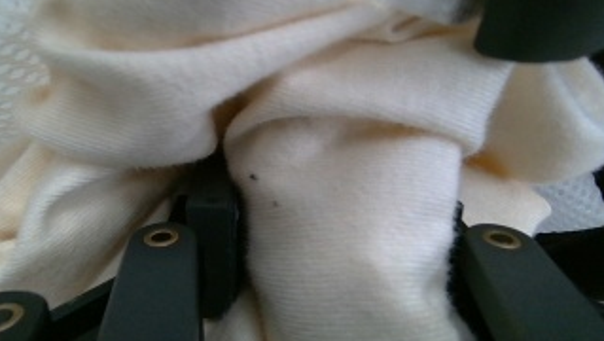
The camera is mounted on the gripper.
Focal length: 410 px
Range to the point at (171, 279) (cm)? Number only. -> 6.3
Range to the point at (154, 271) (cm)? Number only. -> 6.5
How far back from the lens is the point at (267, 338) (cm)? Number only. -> 8.3
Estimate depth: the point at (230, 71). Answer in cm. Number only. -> 6.9
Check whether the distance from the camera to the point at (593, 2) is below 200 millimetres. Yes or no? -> Yes.
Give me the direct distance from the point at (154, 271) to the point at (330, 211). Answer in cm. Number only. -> 3.2
